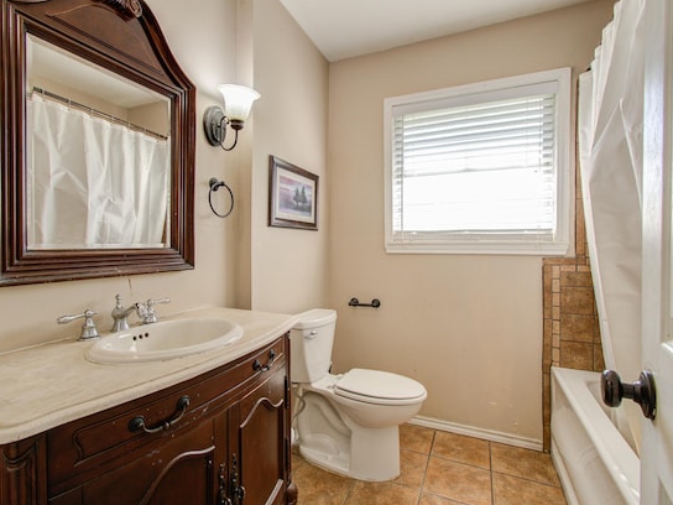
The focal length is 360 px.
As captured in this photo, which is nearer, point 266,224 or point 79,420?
point 79,420

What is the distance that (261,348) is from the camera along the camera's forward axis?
1.16 meters

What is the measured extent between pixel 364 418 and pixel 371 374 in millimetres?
274

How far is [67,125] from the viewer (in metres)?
1.03

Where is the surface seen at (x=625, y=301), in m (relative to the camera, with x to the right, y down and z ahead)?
(1.16, 0.20, 1.49)

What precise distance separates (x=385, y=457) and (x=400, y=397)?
360 millimetres

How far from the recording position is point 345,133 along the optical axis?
249cm

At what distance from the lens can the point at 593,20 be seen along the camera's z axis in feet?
6.45

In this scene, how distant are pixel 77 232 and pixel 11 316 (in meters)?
0.29

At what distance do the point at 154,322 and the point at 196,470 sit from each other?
0.53 metres

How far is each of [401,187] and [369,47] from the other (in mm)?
943

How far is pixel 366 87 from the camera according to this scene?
7.99ft

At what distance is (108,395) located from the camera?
67 cm

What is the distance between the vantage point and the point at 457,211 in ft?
7.31

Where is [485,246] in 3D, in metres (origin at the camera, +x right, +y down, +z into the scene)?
(0.88, -0.03, 2.16)

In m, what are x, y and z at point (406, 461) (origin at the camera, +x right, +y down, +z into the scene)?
(0.37, 1.12, 1.94)

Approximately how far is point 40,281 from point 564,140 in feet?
7.92

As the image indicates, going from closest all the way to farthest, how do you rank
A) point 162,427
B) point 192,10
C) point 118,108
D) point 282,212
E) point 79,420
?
point 79,420 → point 162,427 → point 118,108 → point 192,10 → point 282,212

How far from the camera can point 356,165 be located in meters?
2.46

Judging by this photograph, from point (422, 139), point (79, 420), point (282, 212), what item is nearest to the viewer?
point (79, 420)

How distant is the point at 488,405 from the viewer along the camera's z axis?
2173 millimetres

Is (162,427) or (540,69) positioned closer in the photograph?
(162,427)

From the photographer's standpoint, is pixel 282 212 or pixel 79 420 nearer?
pixel 79 420
